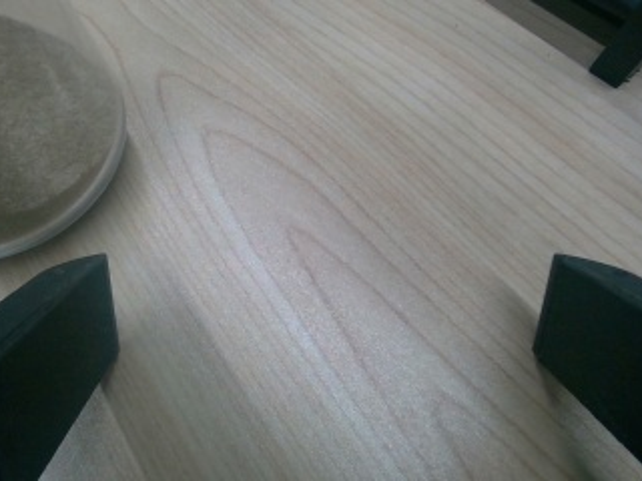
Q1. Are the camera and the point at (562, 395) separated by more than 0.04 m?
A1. yes

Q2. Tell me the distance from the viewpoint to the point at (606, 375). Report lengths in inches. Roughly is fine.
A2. Close to 3 in.

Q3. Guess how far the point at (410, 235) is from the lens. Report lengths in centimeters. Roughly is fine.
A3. 10 cm from the camera.

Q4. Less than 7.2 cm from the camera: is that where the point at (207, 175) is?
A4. no

